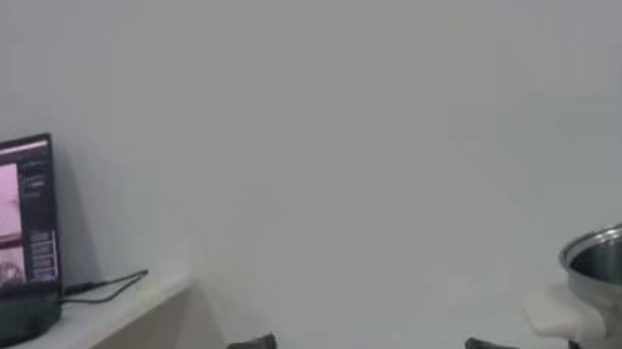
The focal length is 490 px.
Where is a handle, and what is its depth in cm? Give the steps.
Position in the image: (559, 315)
Edges: (525, 312), (598, 312)
Span in pixels = 598 − 525 = 73 px
True span ≈ 5.1 cm
Depth = focal length × true span ÷ span in pixels = 490 × 5.1 ÷ 73 = 34.2 cm
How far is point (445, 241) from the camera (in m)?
0.71
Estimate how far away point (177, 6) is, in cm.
73.0
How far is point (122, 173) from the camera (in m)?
0.78
